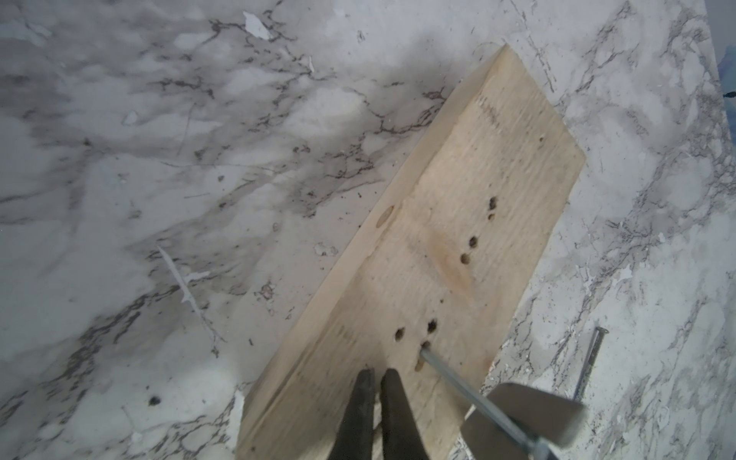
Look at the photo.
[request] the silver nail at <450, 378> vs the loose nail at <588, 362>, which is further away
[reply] the loose nail
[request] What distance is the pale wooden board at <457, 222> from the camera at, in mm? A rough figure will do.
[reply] about 103 mm
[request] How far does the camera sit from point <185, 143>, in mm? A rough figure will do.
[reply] about 94 mm
